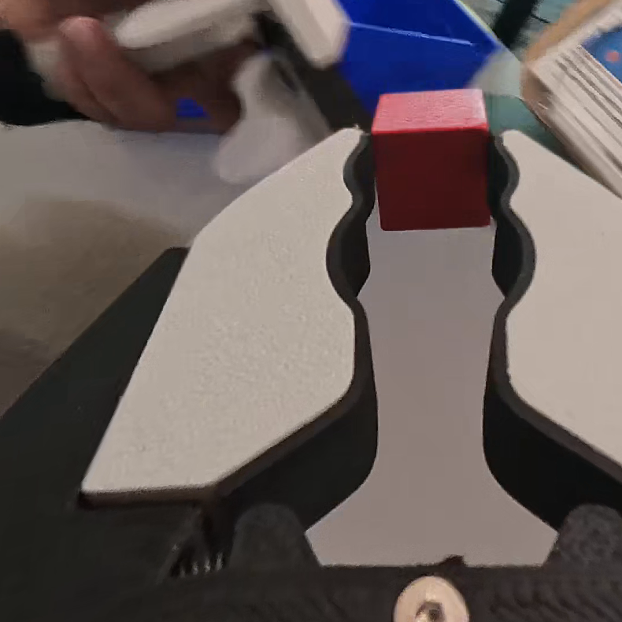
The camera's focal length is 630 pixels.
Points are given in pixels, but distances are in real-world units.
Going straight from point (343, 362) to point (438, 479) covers twenty-eight centimetres.
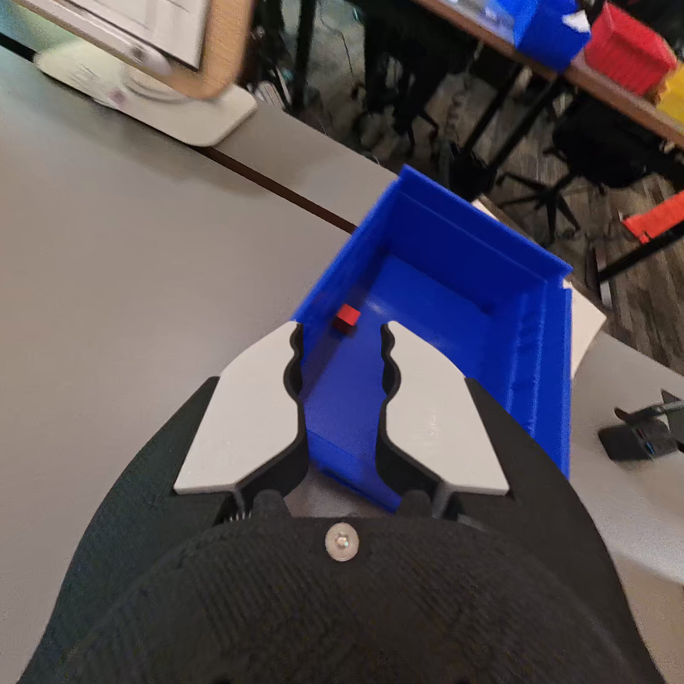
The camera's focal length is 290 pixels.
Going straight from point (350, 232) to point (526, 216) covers two hundred twenty centimetres.
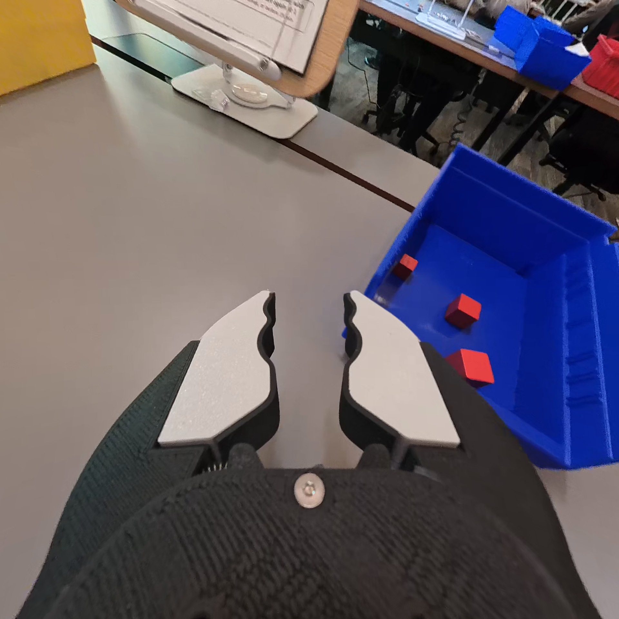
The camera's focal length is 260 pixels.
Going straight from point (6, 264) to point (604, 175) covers two hundred thirty-six centimetres.
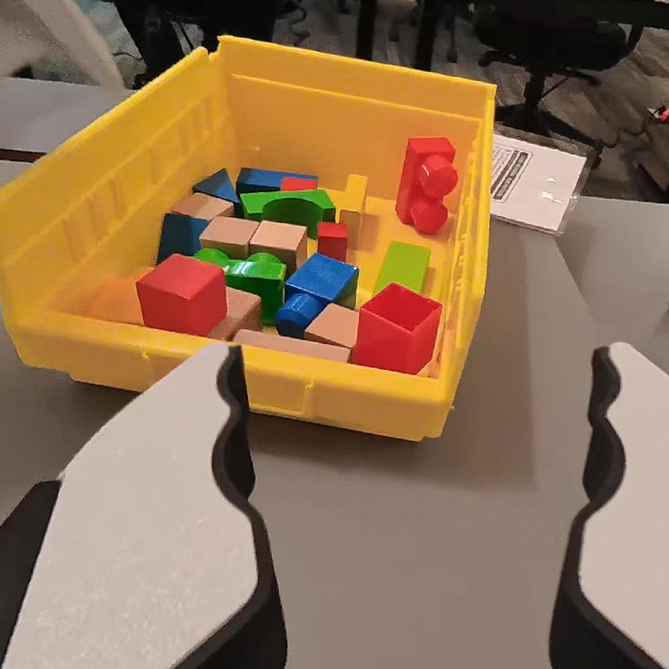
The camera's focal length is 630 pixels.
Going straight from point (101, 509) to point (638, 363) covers nine centimetres.
